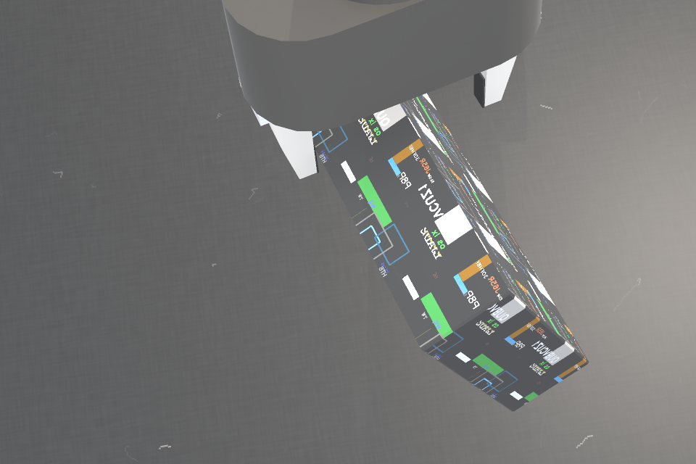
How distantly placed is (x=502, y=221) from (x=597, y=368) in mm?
163

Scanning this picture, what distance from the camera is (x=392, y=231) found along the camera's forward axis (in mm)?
485

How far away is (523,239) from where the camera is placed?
2.360 ft

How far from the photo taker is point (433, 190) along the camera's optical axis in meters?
0.48

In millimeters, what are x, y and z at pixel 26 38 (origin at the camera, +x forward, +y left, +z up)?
(767, 181, 109)

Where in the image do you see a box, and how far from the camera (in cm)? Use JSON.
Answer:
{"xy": [448, 253], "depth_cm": 47.2}

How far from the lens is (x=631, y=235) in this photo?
0.72 metres

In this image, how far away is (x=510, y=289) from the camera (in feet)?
1.51

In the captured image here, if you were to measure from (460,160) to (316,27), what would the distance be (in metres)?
0.15

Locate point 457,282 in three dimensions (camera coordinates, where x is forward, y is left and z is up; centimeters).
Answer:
(46.7, -3.7, -1.7)

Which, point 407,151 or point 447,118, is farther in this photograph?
point 447,118

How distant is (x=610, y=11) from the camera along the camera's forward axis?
0.77 m

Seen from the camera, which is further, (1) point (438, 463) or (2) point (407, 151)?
(1) point (438, 463)

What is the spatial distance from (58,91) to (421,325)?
1.178ft

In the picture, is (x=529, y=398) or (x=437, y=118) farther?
(x=437, y=118)

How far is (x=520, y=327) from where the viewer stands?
480mm

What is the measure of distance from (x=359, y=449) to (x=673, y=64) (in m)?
0.28

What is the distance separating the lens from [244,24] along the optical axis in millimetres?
435
